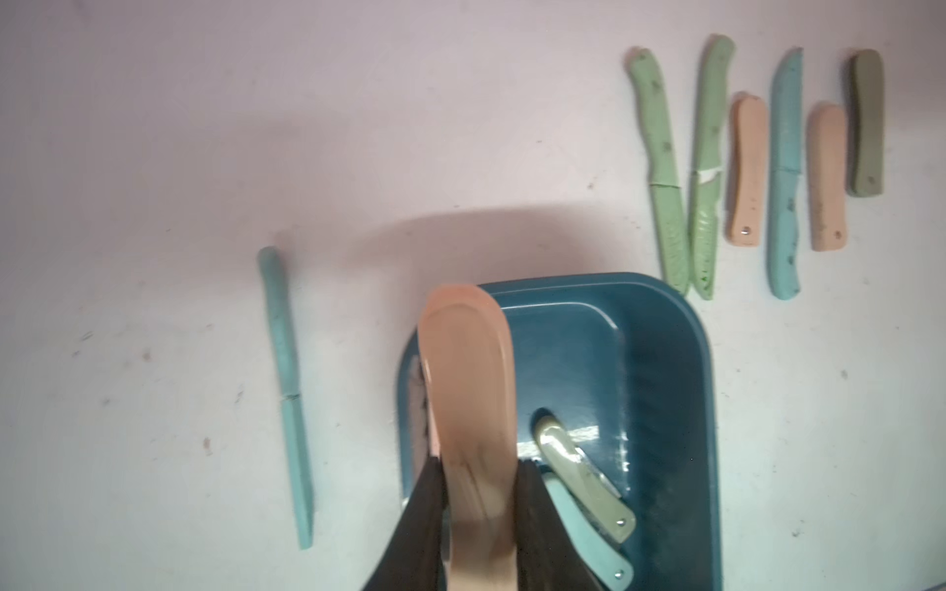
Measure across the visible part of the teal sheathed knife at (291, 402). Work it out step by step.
Real size ≈ 18.2 cm
Edges: (269, 247), (312, 545)
Apparent size = sqrt((312 - 269)^2 + (545 - 247)^2) = 301 px
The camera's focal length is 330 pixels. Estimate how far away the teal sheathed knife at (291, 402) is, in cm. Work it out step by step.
Distance = focal length * real size / apparent size = 330 * 18.2 / 301 = 20.0 cm
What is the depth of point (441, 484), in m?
0.084
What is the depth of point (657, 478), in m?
0.207
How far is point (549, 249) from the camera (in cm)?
22.6
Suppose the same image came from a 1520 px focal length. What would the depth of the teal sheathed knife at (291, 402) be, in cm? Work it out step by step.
Distance = focal length * real size / apparent size = 1520 * 18.2 / 301 = 91.9 cm
